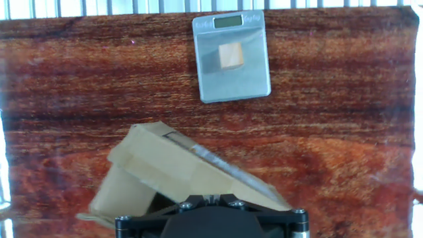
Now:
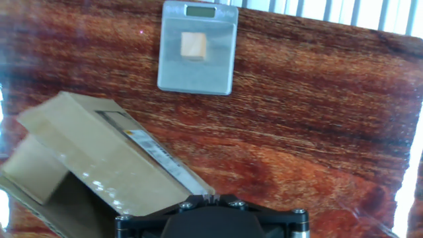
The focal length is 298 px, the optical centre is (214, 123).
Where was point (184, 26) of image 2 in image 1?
[216, 38]
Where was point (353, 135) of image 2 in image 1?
[393, 109]
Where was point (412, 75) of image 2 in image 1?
out of view
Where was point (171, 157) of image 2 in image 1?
[229, 164]
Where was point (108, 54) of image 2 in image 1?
[148, 79]
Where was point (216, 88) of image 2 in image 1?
[257, 90]
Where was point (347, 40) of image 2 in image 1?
[370, 20]
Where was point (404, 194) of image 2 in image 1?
out of view
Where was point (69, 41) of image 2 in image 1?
[108, 75]
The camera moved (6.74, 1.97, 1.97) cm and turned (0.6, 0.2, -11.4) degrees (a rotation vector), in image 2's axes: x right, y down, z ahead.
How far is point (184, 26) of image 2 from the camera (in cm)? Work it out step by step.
In image 1: (216, 38)
Lens distortion: small
Corrected for the turn = (216, 38) rotated by (-0.6, -0.2, 11.4) degrees = (231, 43)
Disparity in x = 231 - 184 = 47 px
Pixels from centre = 231 - 214 = 17 px
Depth = (focal length × move right - pixels from centre × move ahead) / disparity = (298 × 6.74 - 17 × 1.97) / 47 = (2008.52 - 33.49) / 47 = 1975.03 / 47 = 42.0 cm
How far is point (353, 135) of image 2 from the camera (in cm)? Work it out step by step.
In image 1: (393, 109)
Lens distortion: small
Corrected for the turn = (393, 109) rotated by (-0.6, -0.2, 11.4) degrees = (391, 148)
Disparity in x = 391 - 353 = 38 px
Pixels from centre = 391 - 214 = 177 px
Depth = (focal length × move right - pixels from centre × move ahead) / disparity = (298 × 6.74 - 177 × 1.97) / 38 = (2008.52 - 348.69) / 38 = 1659.83 / 38 = 43.7 cm
